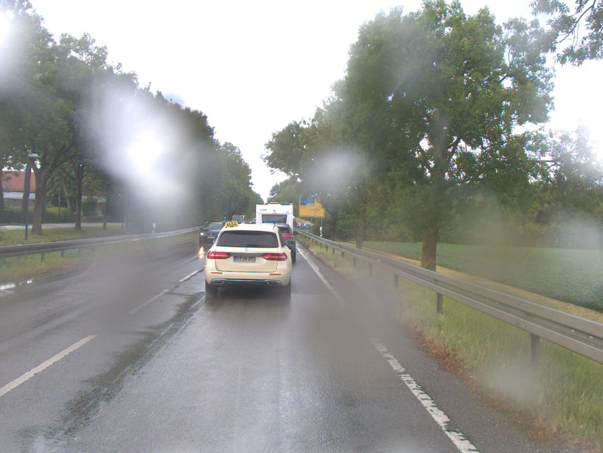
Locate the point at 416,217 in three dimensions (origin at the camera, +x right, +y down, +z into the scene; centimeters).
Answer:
(378, -29, 2101)

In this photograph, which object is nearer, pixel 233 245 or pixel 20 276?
pixel 233 245

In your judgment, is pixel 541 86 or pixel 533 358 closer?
pixel 533 358

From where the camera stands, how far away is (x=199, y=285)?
49.9ft

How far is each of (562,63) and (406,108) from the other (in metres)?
10.1

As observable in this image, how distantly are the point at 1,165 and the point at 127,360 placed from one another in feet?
100

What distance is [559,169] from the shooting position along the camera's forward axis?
69.5 feet

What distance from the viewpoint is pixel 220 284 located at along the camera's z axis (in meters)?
12.7

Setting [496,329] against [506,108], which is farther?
[506,108]

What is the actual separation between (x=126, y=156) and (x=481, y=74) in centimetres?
2915

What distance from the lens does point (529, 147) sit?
63.4 feet

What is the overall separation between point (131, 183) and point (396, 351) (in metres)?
45.1

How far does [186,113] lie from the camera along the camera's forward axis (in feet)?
205

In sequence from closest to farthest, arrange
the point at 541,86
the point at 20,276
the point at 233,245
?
the point at 233,245
the point at 20,276
the point at 541,86

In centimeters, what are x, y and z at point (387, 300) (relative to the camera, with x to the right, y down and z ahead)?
(161, 131, 1198)

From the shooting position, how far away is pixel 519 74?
23353 mm

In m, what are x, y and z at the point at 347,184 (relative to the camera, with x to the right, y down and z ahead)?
(2.98, -2.59, 41.36)

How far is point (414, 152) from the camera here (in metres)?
24.0

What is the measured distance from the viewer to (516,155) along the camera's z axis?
62.1 feet

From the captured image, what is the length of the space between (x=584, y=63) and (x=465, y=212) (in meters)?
10.7

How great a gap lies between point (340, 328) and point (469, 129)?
12424mm

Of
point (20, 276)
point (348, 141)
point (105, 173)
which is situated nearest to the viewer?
point (20, 276)

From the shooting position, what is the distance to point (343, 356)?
7457mm
